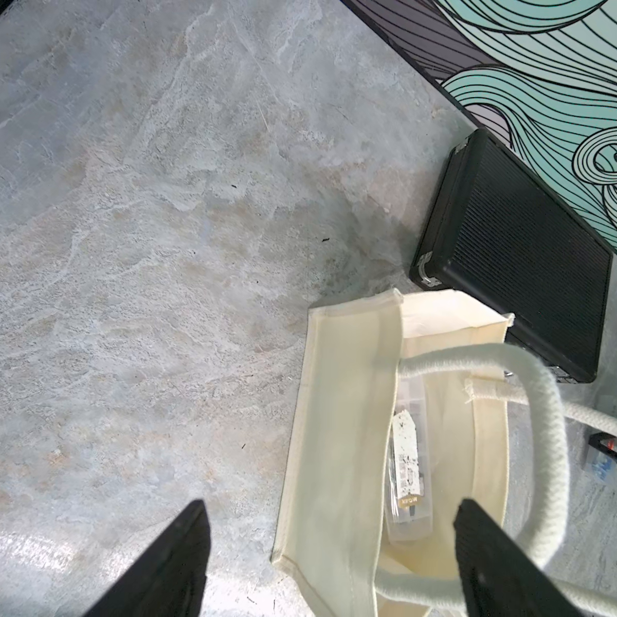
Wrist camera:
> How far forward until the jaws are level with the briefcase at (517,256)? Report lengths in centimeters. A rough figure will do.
That'd be 37 cm.
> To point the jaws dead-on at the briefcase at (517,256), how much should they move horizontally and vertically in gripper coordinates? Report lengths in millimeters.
Shift 242 mm to the right and 52 mm down.
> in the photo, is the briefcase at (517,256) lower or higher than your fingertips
The briefcase at (517,256) is higher in the photo.
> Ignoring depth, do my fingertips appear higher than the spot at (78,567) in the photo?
Yes.
